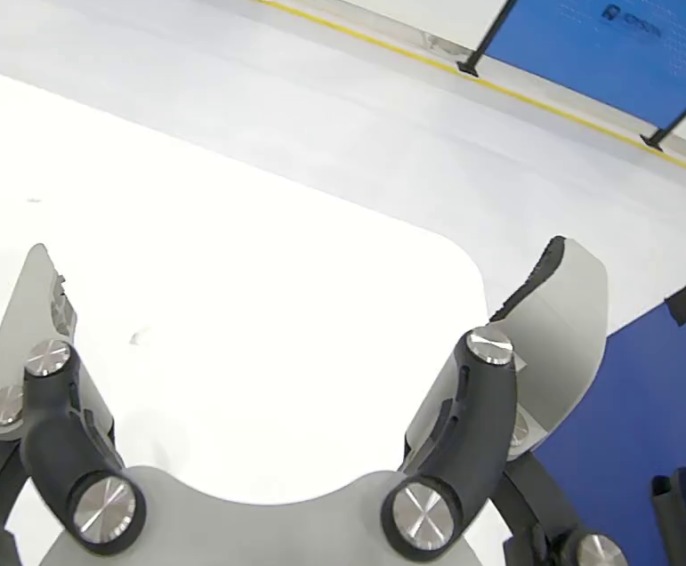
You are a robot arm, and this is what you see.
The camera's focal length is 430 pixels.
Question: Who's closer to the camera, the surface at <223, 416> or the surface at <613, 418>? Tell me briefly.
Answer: Should be the surface at <223, 416>.

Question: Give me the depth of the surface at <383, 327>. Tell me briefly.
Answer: Roughly 0.39 m.

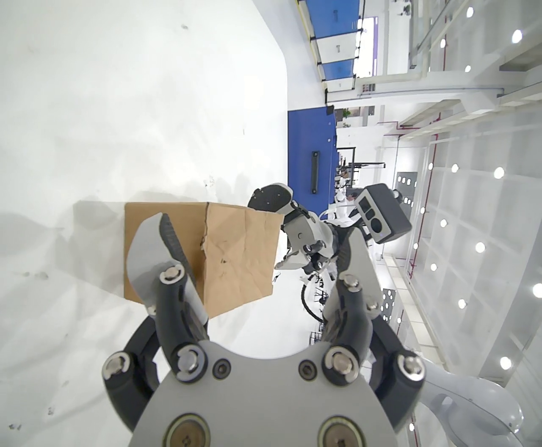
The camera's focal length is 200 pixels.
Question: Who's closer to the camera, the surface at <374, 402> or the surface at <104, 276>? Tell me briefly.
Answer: Should be the surface at <374, 402>.

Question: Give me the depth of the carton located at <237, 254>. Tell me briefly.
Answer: Roughly 0.16 m.

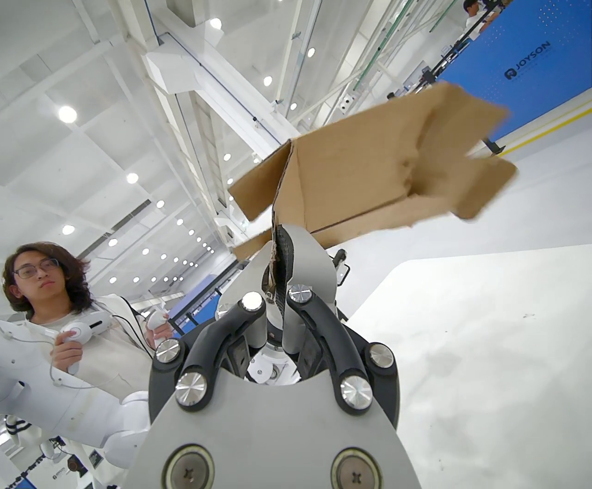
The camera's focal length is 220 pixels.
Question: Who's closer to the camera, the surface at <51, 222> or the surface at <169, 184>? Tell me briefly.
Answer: Should be the surface at <51, 222>.

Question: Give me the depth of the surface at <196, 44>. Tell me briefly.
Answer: Roughly 2.71 m.

